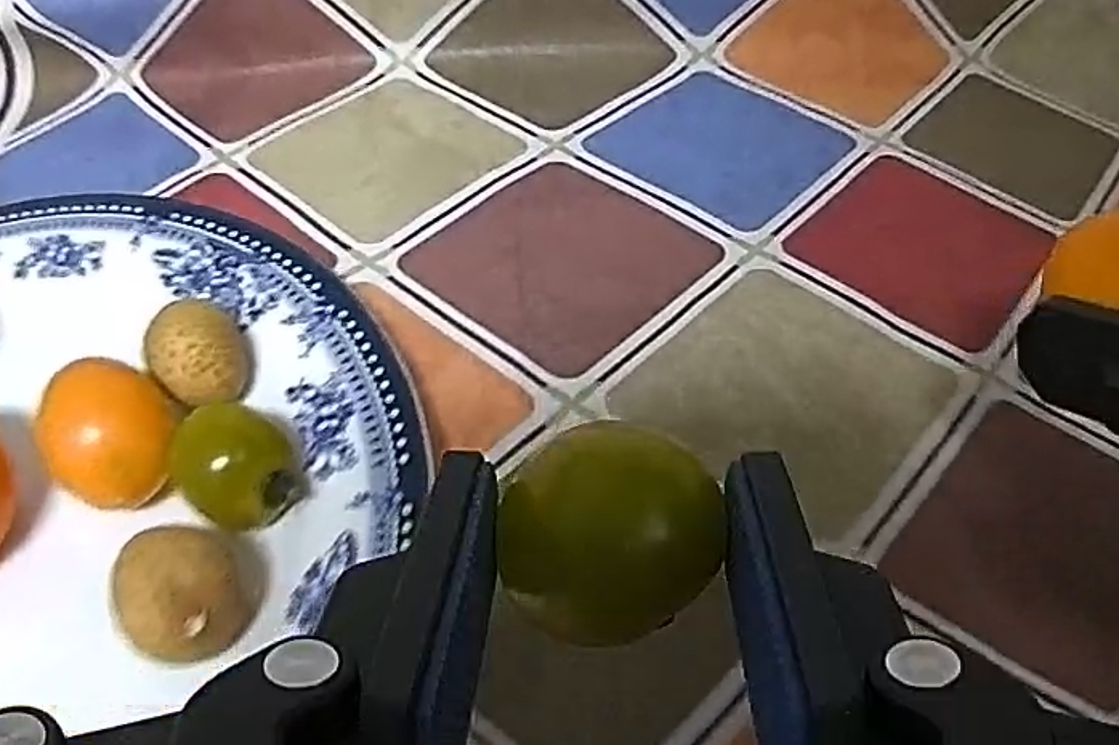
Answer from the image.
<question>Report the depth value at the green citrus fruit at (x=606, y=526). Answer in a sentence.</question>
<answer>The camera is 0.110 meters from the green citrus fruit at (x=606, y=526).</answer>
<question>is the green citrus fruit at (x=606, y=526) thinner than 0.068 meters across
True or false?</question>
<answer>true</answer>
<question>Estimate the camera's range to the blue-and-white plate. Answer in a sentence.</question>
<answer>The depth is 0.250 meters.</answer>
